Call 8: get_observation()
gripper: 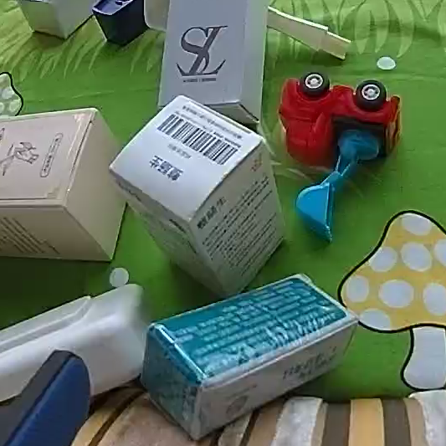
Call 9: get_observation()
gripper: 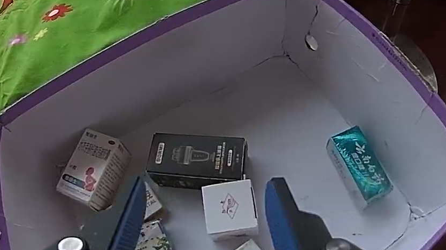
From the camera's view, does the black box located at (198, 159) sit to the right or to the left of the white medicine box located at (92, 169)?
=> right
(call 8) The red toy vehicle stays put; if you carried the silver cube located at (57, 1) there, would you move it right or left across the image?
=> right
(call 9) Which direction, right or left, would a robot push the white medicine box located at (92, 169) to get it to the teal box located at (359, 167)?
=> right
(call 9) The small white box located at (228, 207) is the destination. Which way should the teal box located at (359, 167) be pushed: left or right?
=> left
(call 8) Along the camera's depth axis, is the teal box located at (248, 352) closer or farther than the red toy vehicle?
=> closer
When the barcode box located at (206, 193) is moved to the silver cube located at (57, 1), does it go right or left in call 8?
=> left
